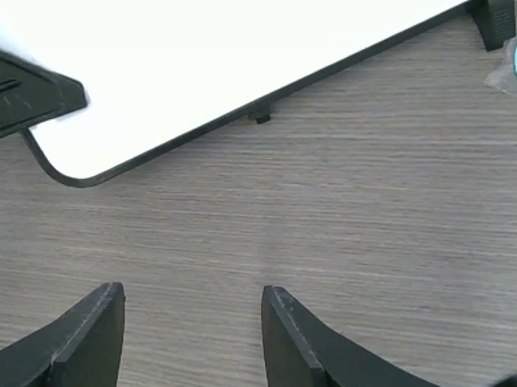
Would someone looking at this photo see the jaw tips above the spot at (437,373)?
yes

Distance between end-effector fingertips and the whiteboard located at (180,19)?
193 mm

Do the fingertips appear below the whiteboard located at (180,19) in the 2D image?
yes

